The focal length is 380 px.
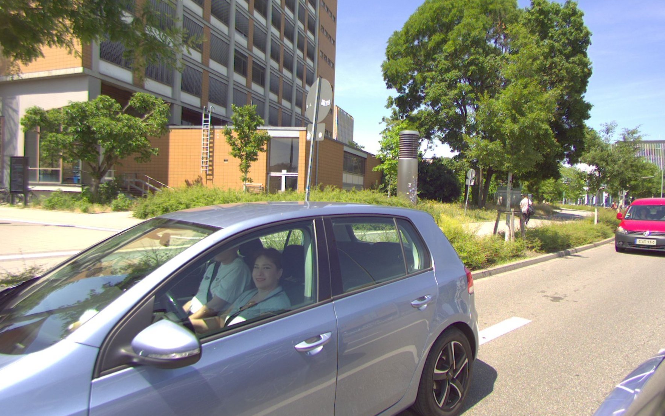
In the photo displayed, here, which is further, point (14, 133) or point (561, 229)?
point (14, 133)

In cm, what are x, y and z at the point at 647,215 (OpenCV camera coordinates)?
(1112, 24, 1347)

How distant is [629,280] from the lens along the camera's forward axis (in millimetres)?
7521

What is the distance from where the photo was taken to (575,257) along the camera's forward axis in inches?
415

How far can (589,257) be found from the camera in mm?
10629

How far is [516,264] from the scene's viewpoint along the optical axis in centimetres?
865

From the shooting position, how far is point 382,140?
867 inches

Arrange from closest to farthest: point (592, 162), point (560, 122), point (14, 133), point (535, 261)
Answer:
1. point (535, 261)
2. point (592, 162)
3. point (14, 133)
4. point (560, 122)

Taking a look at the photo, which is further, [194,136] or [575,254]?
[194,136]

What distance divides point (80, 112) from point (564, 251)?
22.7 metres

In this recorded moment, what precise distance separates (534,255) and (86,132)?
2141 cm

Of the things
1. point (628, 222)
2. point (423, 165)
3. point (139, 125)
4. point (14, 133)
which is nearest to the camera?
point (628, 222)

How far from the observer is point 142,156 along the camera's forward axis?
65.6 feet

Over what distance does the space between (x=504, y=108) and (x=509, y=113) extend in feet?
0.71

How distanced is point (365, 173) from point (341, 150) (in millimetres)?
6553

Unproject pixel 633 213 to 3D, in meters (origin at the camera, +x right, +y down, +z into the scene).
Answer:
(10.87, 0.19, 13.76)

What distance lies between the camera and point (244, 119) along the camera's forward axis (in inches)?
660

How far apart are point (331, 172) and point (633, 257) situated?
18.0 m

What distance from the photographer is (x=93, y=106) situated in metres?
20.3

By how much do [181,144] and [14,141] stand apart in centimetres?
1056

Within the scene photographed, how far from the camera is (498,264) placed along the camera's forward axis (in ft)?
27.5

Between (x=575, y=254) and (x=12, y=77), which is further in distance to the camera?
(x=575, y=254)

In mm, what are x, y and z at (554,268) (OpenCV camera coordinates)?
(5095, 1324, 8749)
